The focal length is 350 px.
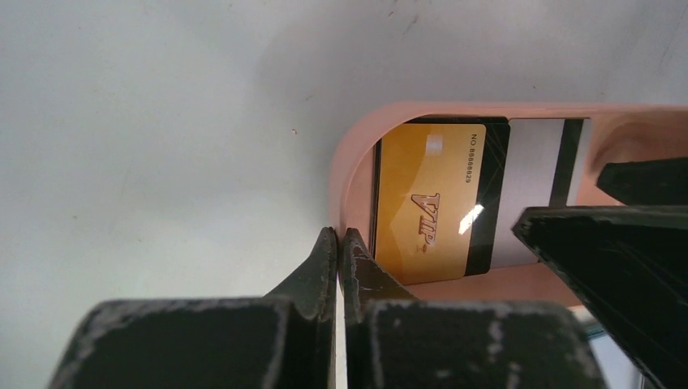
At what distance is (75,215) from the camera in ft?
0.475

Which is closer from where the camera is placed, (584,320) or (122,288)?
(122,288)

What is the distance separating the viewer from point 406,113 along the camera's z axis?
0.161 m

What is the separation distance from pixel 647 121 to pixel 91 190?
0.269 m

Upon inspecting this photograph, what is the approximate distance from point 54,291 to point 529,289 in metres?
0.229

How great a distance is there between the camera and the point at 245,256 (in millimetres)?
169

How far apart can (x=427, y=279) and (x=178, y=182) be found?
132 mm

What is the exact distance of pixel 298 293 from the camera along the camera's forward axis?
82 millimetres

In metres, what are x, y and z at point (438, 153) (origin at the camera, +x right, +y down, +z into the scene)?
(0.045, -0.021, 0.170)

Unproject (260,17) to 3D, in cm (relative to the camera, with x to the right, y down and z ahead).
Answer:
(-3.7, -7.8, 15.1)

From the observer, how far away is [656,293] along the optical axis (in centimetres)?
10.9

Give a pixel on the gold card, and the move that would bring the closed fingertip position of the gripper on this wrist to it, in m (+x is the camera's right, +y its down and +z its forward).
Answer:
(423, 202), offset (0.040, -0.015, 0.024)

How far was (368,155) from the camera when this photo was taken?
0.542 feet

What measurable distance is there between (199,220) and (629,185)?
0.221 meters

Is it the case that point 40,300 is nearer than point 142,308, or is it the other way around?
point 142,308

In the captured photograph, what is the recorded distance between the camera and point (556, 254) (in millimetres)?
133

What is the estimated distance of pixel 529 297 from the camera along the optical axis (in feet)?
0.607
